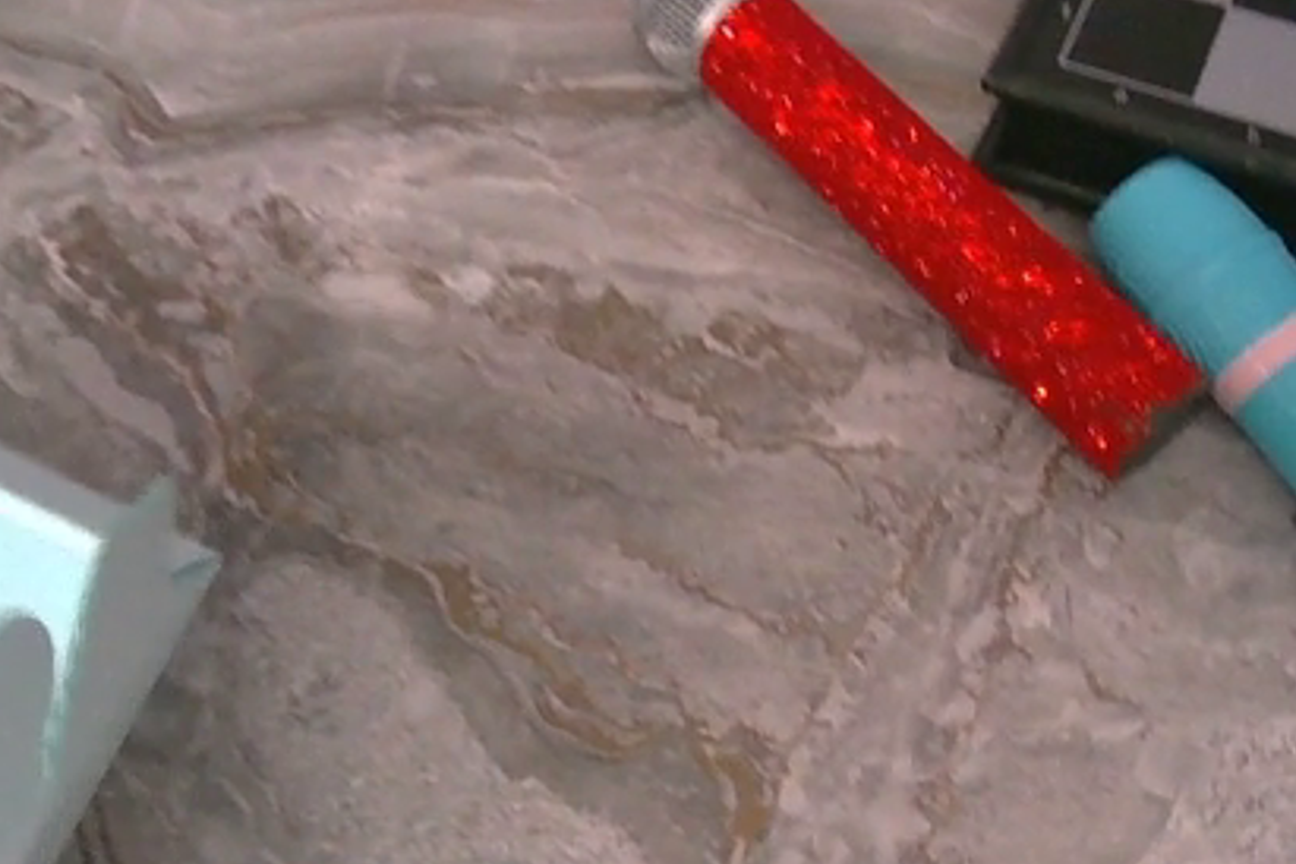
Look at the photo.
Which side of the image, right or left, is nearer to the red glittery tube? right
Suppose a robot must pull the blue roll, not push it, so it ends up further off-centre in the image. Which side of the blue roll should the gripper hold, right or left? right
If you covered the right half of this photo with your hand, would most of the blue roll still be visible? no
